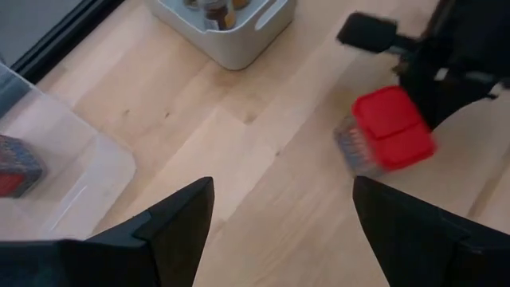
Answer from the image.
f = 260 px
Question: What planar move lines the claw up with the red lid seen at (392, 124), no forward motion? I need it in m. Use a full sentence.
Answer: The horizontal and vertical correction to target the red lid seen at (392, 124) is 0.098 m to the right and 0.001 m up.

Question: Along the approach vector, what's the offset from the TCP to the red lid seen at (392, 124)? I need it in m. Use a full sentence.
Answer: The forward distance from the fingertips along the tool axis to the red lid seen at (392, 124) is 0.104 m.

